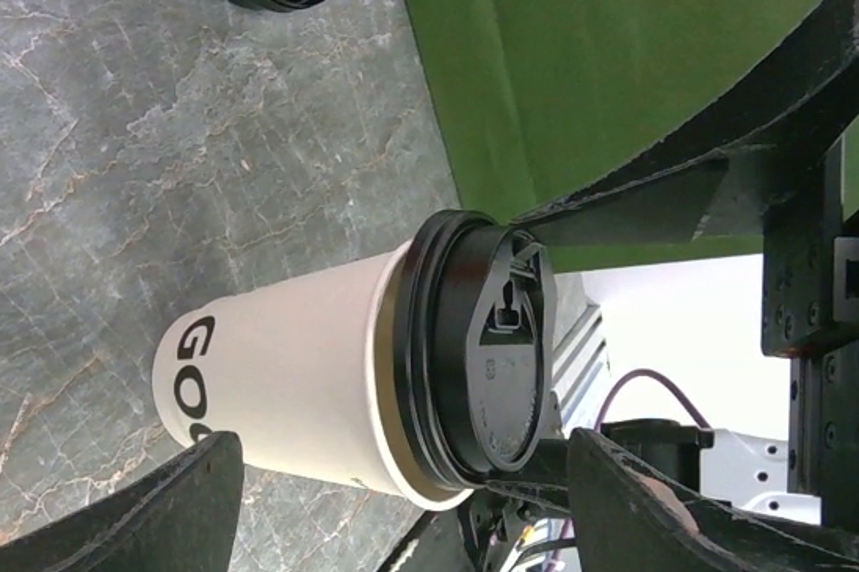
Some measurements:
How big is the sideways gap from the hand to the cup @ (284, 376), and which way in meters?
0.036 to the left
